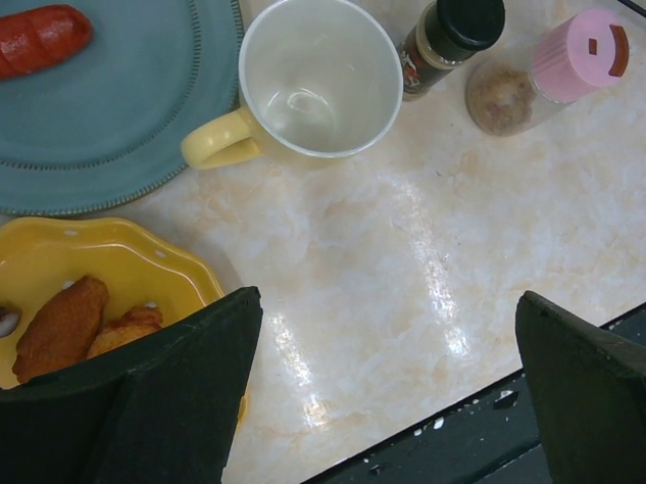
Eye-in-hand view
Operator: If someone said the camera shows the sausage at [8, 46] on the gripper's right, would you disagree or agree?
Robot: disagree
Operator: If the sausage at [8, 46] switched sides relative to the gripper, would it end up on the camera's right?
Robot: yes
